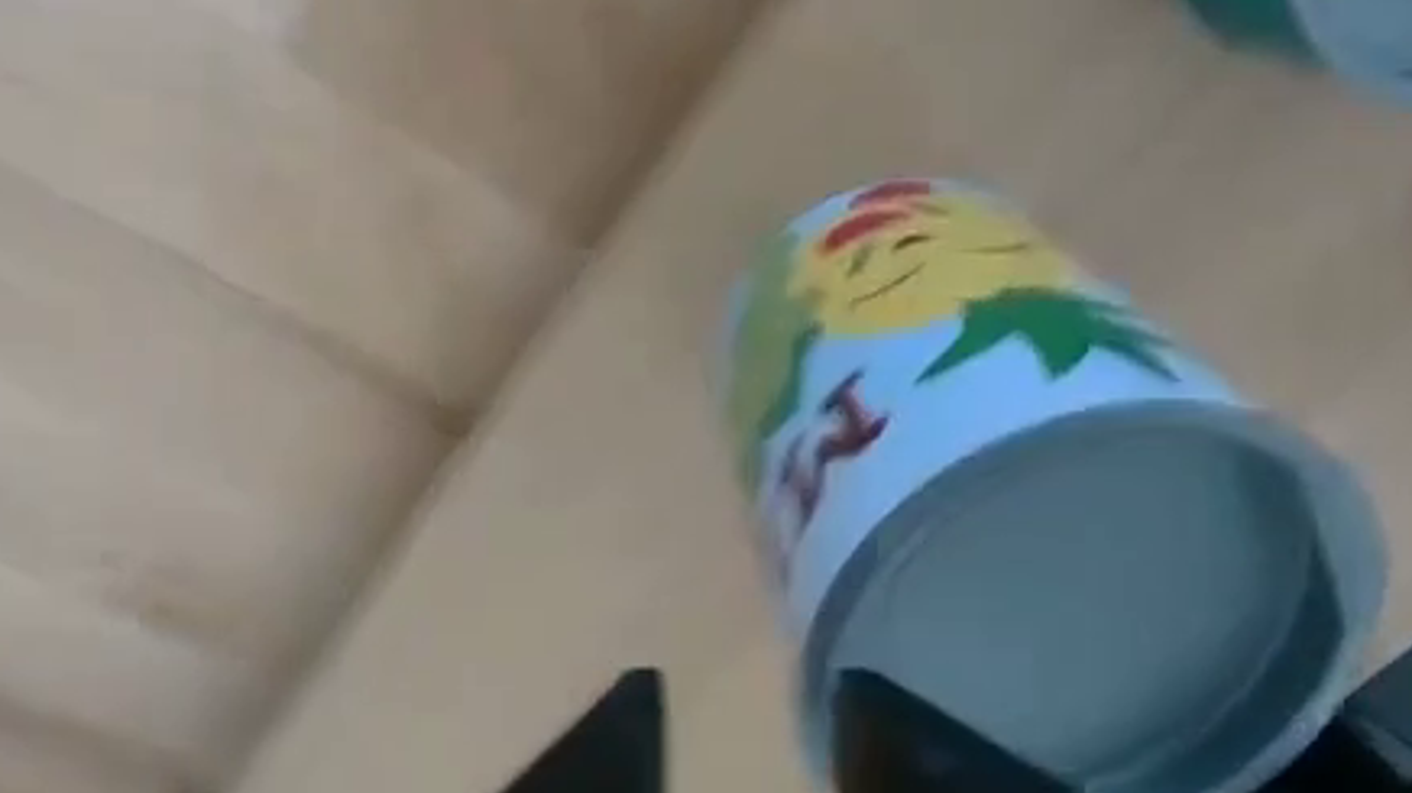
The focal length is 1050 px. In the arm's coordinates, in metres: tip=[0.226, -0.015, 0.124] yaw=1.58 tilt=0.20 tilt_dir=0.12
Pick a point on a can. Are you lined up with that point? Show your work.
Can: at (1070, 542)
Going straight down, the gripper lands at: (734, 508)
Gap right in the image ≈ 0.037 m
Gap up in the image ≈ 0.008 m, after correcting for the viewing angle (in raw pixels, the point is below the landing spot)
Image right, in the arm's axes = (cos(yaw), sin(yaw)) = (cos(1.58), sin(1.58)) = (-0.009, 1.000)
Image up, in the arm's axes = (-sin(yaw), cos(yaw)) = (-1.000, -0.009)
Move = gap right · image right + gap up · image up = 0.037 · (-0.009, 1.000) + 0.008 · (-1.000, -0.009) = (-0.008, 0.037) m
Target = tip + move = (0.226, -0.015) + (-0.008, 0.037) = (0.218, 0.022) m
Distance to move = √((-0.008)² + 0.037²) = 0.038 m
Lined up (within 0.02 m)? 0.038 ≥ 0.02, so no
